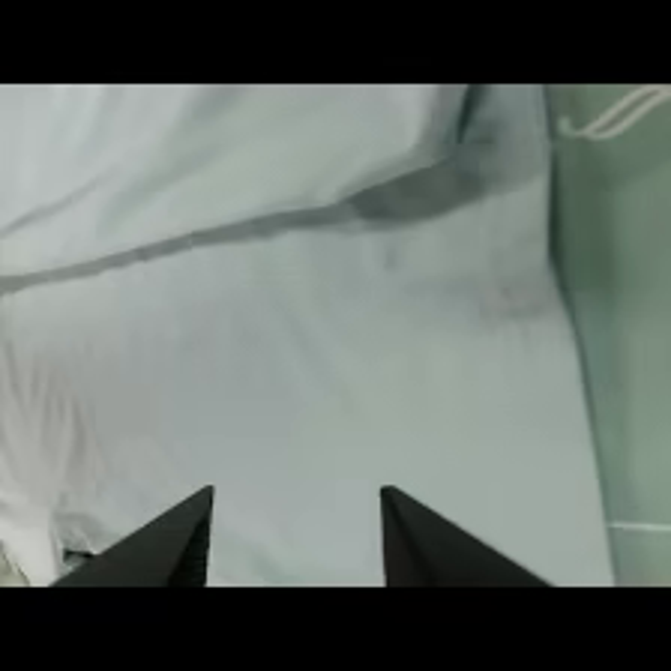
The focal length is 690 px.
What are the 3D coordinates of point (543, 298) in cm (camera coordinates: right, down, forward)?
(7.6, -2.2, 20.6)

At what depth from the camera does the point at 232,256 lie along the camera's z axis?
305 mm

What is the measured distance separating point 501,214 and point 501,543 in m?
0.117

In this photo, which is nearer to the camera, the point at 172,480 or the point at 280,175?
the point at 280,175

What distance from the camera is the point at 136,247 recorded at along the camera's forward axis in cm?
36.0

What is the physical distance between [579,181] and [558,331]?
44mm

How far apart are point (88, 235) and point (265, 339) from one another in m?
0.150

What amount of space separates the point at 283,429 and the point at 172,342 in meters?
0.085

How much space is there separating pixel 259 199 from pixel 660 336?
160 mm

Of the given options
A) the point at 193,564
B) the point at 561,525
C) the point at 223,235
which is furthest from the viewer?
the point at 223,235

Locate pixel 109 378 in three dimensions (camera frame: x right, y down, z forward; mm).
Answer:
(-114, 4, 429)

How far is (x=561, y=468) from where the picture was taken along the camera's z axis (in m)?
0.220

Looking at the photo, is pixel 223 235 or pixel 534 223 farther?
pixel 223 235

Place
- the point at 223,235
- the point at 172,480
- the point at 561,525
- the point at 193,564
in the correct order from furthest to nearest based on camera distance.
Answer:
the point at 172,480 > the point at 223,235 > the point at 561,525 > the point at 193,564

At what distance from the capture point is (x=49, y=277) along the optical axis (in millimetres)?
447

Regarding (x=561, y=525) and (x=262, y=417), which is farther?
(x=262, y=417)

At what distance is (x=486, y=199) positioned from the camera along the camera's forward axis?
0.210 m

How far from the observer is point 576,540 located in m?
0.224

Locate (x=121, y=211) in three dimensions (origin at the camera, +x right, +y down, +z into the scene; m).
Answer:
(-0.089, -0.085, 0.360)

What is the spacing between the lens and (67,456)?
518 millimetres

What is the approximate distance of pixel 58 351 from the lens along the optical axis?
47.2 cm

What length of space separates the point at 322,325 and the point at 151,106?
133 millimetres

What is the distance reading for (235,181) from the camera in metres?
0.289
